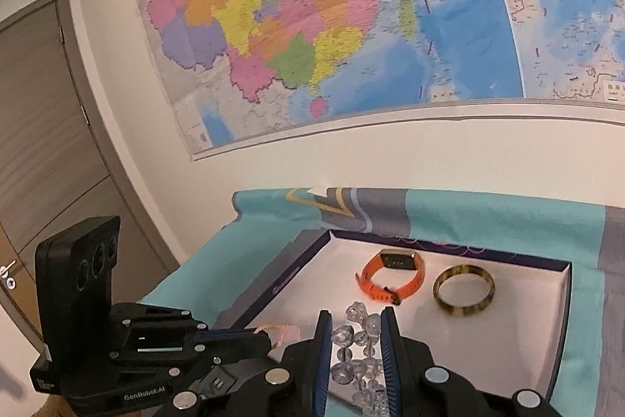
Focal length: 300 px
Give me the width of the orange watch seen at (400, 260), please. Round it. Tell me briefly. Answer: Around 0.07 m across.
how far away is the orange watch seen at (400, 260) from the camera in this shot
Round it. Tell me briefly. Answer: The orange watch seen at (400, 260) sits about 0.33 m away.
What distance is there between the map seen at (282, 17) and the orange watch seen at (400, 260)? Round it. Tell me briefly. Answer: roughly 0.37 m
